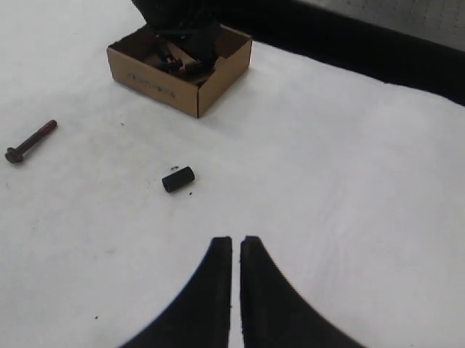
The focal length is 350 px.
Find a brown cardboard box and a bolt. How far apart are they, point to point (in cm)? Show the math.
Brown cardboard box: pixel (149, 79), depth ≈ 48.3 cm
Bolt: pixel (13, 155), depth ≈ 40.8 cm
Difference across the image ≈ 17.1 cm
Depth difference = 48.3 − 40.8 = 7.5 cm
Distance = √(difference across the image² + depth difference²) = √(17.1² + 7.5²) = 18.7 cm
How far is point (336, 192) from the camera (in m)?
0.423
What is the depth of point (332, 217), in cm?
40.0
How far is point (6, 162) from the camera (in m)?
0.415
